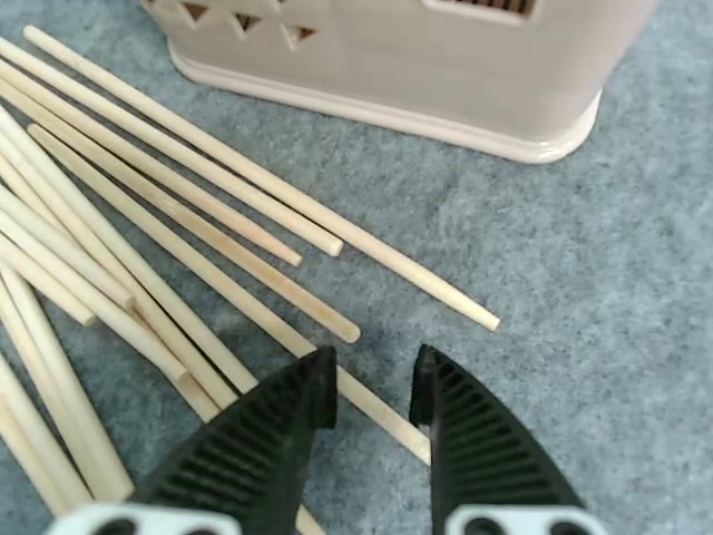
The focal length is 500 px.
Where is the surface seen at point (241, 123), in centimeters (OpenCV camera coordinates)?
(-4.3, -4.8, 16.8)

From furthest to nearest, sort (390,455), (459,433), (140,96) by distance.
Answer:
1. (140,96)
2. (390,455)
3. (459,433)

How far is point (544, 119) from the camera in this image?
0.138 m

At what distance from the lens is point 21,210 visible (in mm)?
159

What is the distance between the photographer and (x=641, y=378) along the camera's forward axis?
13.8cm

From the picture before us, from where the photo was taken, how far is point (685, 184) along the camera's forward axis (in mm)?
150

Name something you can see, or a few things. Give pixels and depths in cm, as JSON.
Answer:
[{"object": "basket", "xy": [446, 78], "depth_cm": 13.2}]

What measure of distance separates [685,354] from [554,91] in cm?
8.0

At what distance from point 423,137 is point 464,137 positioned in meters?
0.013

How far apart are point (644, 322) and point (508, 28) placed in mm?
88

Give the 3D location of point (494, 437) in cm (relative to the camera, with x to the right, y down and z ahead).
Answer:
(2.4, 3.3, 9.7)

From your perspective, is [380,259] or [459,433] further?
[380,259]

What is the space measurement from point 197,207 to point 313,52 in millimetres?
61

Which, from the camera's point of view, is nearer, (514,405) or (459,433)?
(459,433)

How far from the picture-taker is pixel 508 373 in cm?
14.1

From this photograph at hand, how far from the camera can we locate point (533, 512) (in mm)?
76

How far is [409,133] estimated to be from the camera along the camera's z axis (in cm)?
16.1

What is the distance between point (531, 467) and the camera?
0.291 feet
